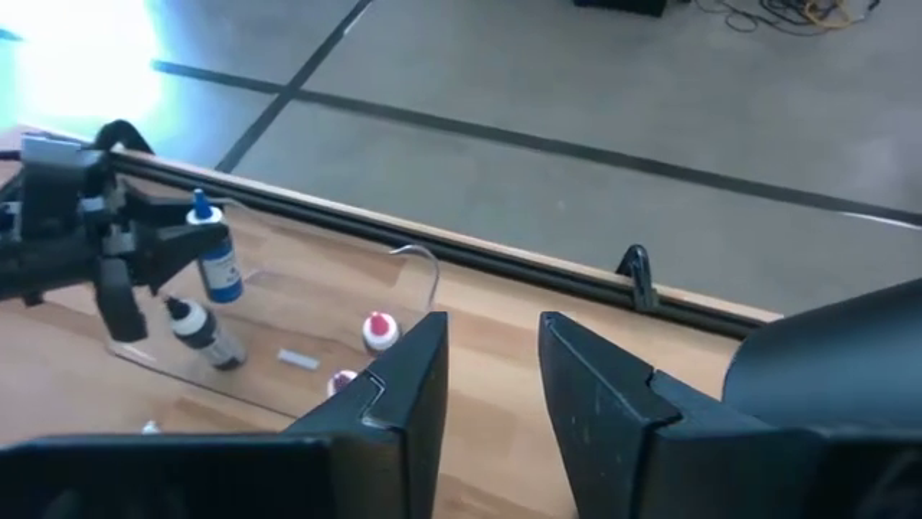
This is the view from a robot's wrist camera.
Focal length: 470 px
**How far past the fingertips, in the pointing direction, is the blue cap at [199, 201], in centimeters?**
Around 29.2 centimeters to go.

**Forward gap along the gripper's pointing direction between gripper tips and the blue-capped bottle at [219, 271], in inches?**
11.7 inches or so.

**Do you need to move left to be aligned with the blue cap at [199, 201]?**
yep

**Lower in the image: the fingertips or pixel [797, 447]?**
Pixel [797, 447] is lower in the image.

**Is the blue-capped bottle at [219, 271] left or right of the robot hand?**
My answer: left.

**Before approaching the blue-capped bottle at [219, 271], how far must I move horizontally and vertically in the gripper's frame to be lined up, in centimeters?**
It's 22.8 centimeters left and 10.4 centimeters down in the gripper's frame.

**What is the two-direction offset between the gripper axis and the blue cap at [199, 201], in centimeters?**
Aligning the claw with the blue cap at [199, 201] in gripper coordinates takes 23.2 centimeters left and 3.8 centimeters down.

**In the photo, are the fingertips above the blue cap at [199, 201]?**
Nope.

